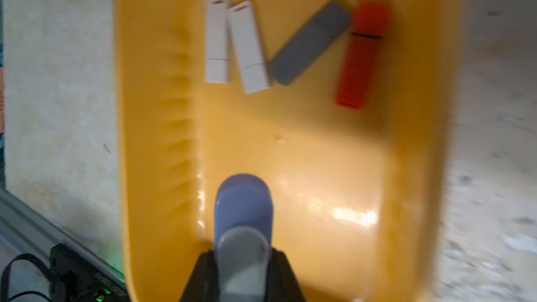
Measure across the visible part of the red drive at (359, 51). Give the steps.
Physical span ≈ 1.6 cm
Edge pixels: (348, 49), (377, 56)
Span in the image = √((377 - 348)² + (56 - 49)²) = 30 px
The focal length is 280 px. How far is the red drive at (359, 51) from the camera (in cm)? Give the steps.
Depth = focal length × physical span / span in the image = 280 × 1.6 / 30 = 14.9 cm
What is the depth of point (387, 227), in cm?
15.7
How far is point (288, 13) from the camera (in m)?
0.17
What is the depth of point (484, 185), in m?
0.14
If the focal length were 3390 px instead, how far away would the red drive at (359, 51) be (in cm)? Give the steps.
Depth = focal length × physical span / span in the image = 3390 × 1.6 / 30 = 180.8 cm
